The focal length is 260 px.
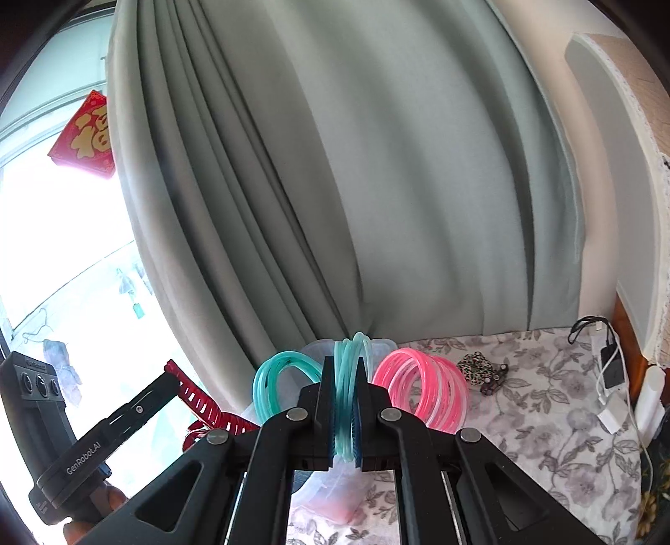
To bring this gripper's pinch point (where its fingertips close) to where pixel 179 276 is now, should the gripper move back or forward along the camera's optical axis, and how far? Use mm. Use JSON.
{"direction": "forward", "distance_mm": 222}

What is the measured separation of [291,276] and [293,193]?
0.199 metres

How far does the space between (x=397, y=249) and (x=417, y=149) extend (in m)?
0.202

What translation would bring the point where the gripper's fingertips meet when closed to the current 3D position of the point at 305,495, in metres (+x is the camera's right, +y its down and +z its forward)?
(-0.038, 0.178, 0.086)

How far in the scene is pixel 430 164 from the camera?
15.40 inches

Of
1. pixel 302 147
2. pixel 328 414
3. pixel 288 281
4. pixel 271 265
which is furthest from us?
pixel 288 281

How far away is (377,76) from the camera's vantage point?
0.326 meters

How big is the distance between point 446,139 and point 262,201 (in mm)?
400

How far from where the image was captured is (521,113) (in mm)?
238

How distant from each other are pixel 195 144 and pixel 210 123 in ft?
0.281

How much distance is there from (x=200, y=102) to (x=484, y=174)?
604 millimetres

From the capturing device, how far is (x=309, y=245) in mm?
611

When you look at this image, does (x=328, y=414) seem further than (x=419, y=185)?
No

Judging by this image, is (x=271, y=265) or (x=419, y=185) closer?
(x=419, y=185)

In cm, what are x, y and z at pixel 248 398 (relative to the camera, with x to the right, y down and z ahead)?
(-16.6, 19.0, 42.8)

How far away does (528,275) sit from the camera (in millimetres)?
395

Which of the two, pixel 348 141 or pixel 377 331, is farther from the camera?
pixel 377 331

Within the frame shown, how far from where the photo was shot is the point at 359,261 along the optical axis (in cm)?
56.5

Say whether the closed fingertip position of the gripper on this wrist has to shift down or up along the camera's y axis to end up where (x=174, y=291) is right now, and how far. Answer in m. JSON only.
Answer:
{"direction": "up", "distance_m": 0.044}

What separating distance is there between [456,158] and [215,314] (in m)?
0.475

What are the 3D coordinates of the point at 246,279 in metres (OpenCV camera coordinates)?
(-0.190, -0.033, 0.504)

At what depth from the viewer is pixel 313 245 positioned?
23.72 inches

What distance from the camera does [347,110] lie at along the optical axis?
37.6 cm

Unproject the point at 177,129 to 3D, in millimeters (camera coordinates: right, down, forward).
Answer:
(-302, -309, 336)

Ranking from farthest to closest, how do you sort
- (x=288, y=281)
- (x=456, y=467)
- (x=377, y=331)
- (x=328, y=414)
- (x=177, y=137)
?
(x=377, y=331) → (x=288, y=281) → (x=177, y=137) → (x=328, y=414) → (x=456, y=467)

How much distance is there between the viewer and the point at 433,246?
47.4cm

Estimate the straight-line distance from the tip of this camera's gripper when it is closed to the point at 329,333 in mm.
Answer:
569
